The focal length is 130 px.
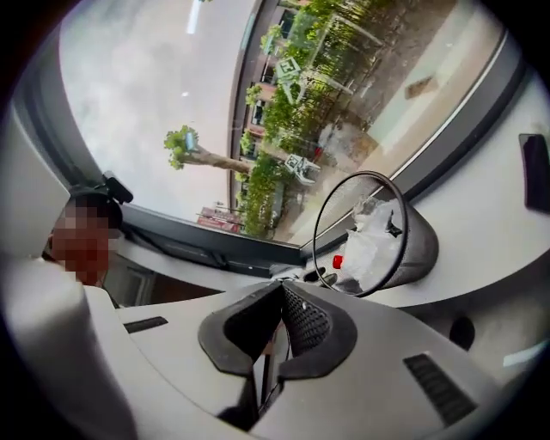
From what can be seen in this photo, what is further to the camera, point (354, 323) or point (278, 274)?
point (278, 274)

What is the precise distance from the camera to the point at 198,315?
54 mm

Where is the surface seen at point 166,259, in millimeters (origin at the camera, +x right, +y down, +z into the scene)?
(-1225, 441, 1110)

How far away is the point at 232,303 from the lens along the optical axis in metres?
0.07

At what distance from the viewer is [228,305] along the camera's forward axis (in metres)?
0.07

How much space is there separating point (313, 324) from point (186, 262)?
5.078 feet

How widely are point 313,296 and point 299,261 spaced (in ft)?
2.32

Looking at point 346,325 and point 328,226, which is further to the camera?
point 328,226

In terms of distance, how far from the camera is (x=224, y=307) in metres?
0.07

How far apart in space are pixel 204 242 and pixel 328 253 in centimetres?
63.8

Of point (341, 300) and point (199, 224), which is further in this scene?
point (199, 224)

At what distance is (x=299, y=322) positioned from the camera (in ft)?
0.25

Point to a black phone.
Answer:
(536, 171)

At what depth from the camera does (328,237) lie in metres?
0.54

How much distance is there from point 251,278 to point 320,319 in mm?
1437

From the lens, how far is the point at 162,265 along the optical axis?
1.07m

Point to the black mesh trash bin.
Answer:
[417,244]

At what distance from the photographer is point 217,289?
3.818ft

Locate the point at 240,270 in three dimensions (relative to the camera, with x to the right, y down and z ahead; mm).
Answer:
(-421, 558, 1311)
